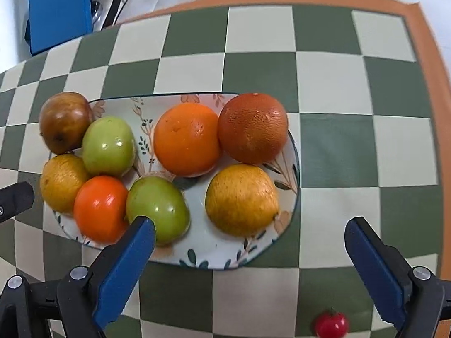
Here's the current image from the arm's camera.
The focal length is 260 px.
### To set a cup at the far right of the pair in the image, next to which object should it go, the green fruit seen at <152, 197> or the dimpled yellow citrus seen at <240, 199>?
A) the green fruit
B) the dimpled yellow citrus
B)

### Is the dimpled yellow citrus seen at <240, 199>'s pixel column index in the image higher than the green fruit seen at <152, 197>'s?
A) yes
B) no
A)

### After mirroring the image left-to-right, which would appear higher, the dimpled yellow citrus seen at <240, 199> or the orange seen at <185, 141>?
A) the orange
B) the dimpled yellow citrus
A)

